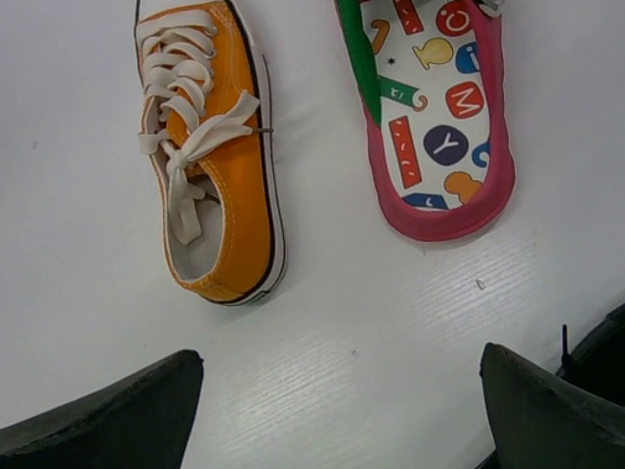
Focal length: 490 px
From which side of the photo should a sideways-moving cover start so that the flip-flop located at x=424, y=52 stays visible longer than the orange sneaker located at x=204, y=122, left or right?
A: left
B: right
A: left
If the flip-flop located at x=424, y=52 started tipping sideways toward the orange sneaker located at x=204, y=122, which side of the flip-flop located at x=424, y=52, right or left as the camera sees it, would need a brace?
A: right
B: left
B: left
